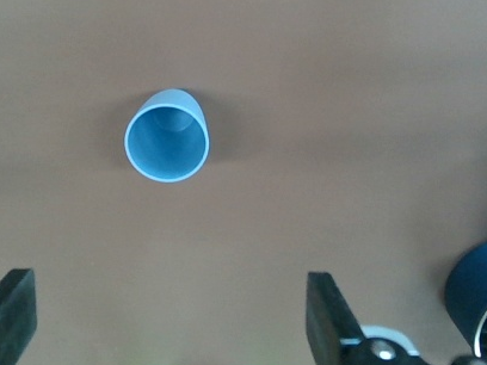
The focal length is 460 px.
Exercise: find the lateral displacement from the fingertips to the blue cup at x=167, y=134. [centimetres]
2.9cm to the left.
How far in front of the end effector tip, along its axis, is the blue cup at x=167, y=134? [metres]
0.366m.
